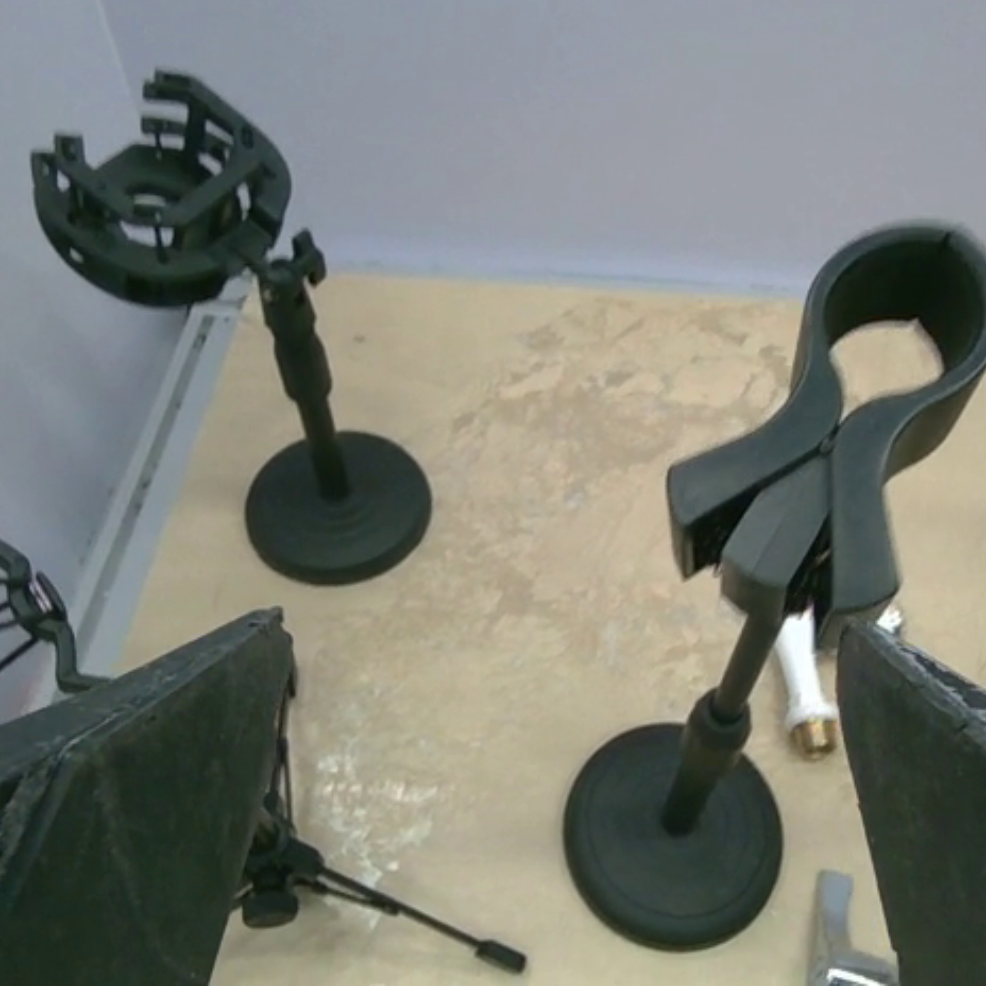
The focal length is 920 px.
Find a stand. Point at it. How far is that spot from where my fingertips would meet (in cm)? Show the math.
Where the fingertips would meet: at (564, 634), depth ≈ 14.8 cm
Stand: at (674, 838), depth ≈ 44.1 cm
Ahead = object depth − fingertip depth = 44.1 − 14.8 = 29.3 cm
Right of the fingertips ≈ 3.8 cm
Down from the fingertips ≈ 14.7 cm
Distance = √(ahead² + right² + down²) = √(29.3² + 3.8² + 14.7²) = 33.0 cm
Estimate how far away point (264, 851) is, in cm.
37.1
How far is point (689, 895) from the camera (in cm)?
42.7
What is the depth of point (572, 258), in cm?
72.2
